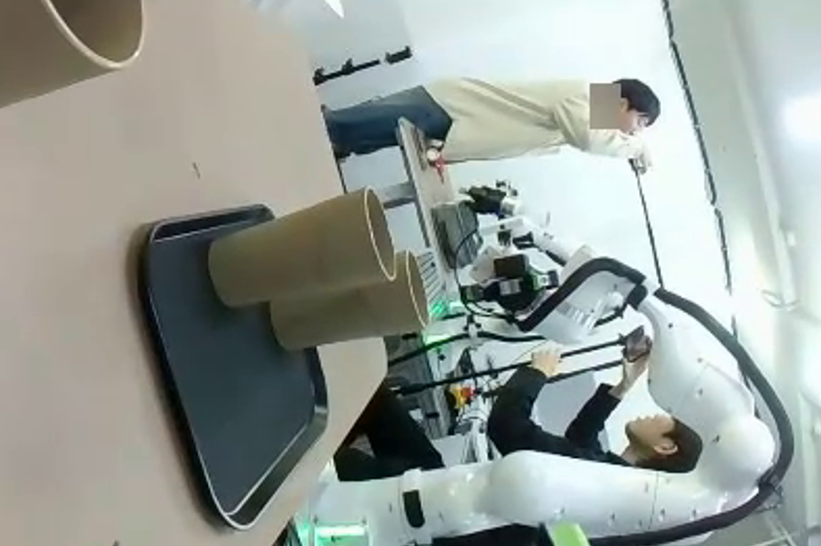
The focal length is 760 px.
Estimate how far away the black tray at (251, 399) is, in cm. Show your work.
Physical span ≈ 26.1 cm
Edge pixels: (191, 216), (278, 486)
Span in pixels = sqrt((278 - 191)^2 + (486 - 216)^2) = 284 px
Depth = focal length * physical span / span in pixels = 760 * 26.1 / 284 = 69.8 cm
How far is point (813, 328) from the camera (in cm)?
320.9
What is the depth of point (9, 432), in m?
0.379
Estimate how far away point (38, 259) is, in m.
0.441
